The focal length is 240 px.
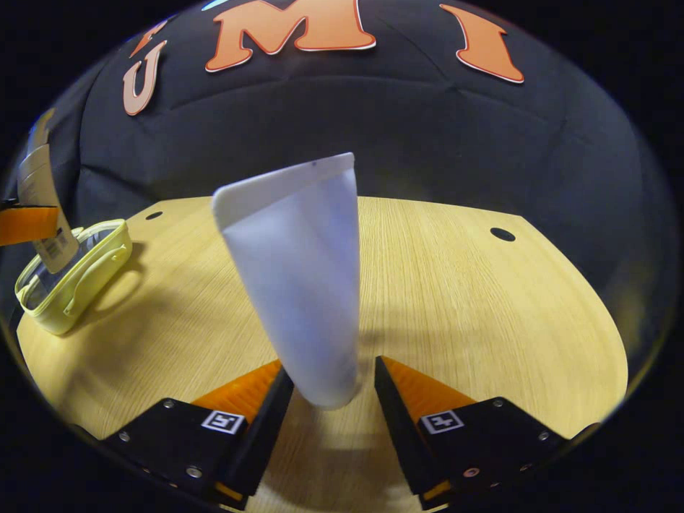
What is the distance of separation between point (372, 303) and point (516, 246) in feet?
1.017

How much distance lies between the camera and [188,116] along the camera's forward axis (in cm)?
37.2

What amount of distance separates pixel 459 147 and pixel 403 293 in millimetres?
365

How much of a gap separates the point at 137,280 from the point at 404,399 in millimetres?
393

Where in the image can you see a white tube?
[300, 284]

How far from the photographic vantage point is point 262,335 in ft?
0.651

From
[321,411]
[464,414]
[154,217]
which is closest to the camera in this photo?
[464,414]

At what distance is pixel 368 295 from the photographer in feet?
0.822

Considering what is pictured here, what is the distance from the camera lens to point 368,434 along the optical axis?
0.382 feet

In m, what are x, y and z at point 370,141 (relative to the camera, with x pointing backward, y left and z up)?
(-0.409, -0.058, 0.259)

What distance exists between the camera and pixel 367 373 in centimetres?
16.7

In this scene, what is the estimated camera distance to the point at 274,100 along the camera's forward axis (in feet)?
1.165

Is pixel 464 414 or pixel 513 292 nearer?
pixel 464 414

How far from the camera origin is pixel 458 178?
43.0cm

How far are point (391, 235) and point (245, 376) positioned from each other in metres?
0.312

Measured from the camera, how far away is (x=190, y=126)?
39.4 cm

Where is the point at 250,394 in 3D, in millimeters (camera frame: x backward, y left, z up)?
(-91, 45, -79)

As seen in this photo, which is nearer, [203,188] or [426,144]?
[426,144]
